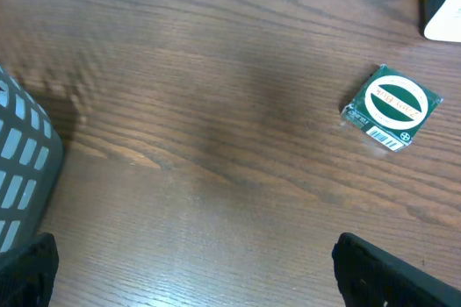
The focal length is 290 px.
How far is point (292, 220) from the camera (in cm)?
27.5
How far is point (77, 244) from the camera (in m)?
0.29
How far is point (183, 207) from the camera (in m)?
0.29
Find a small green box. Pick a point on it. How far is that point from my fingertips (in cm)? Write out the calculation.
Where the fingertips would meet: at (190, 251), depth ≈ 9.5 cm
Small green box: at (393, 104), depth ≈ 27.4 cm
Forward = object depth − fingertip depth = 27.4 − 9.5 = 17.9 cm
Right of the fingertips ≈ 19.5 cm
Down from the fingertips ≈ -7.8 cm
Distance = √(forward² + right² + down²) = √(17.9² + 19.5² + (-7.8)²) = 27.6 cm
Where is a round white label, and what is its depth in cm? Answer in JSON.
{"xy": [393, 80], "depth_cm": 28.1}
